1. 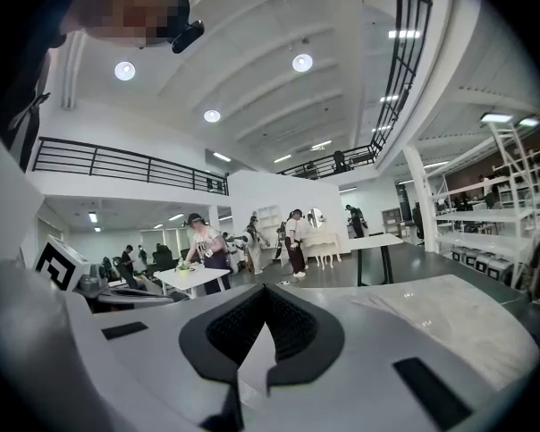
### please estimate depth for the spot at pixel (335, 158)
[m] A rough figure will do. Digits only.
5.1

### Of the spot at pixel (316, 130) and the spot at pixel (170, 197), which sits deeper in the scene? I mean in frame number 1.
spot at pixel (316, 130)

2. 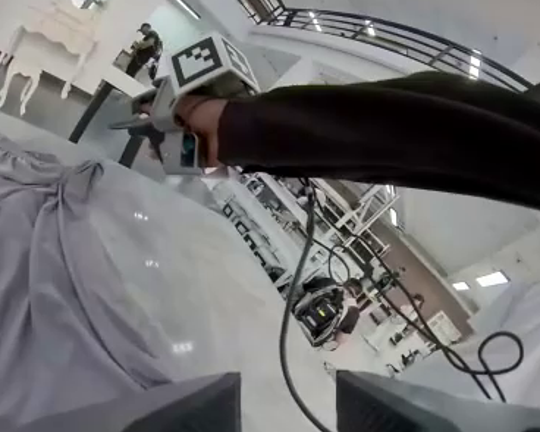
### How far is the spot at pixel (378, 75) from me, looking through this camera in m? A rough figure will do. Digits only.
2.2

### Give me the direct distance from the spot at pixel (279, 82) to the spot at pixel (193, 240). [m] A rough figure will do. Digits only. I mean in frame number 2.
3.3

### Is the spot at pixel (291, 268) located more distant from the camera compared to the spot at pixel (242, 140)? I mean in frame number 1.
No.

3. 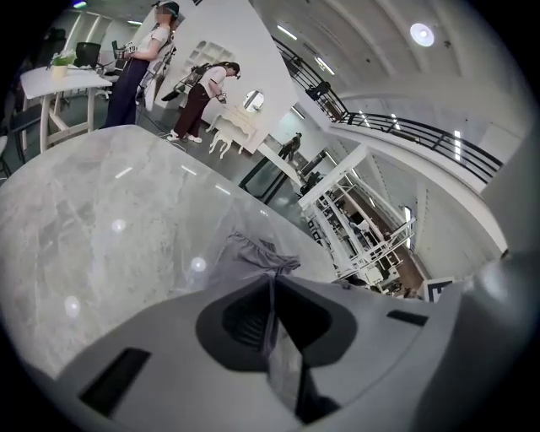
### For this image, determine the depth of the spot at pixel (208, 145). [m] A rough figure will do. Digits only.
2.2

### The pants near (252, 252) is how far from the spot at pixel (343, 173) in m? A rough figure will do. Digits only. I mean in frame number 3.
3.4

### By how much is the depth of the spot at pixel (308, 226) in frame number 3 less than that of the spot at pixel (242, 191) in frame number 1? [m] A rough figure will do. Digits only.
1.9

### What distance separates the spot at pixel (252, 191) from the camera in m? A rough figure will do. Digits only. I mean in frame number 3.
2.2

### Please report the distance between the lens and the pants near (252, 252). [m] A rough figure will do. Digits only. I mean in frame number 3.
0.3

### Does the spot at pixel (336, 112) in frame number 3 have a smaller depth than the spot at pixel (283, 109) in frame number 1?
Yes.

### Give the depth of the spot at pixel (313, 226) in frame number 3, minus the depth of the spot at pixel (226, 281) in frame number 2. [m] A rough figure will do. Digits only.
2.7

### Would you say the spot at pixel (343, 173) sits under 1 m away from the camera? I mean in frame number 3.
No.

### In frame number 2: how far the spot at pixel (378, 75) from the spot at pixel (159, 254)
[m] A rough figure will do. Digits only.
2.9

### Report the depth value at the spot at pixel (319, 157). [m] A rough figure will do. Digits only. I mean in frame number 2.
0.2

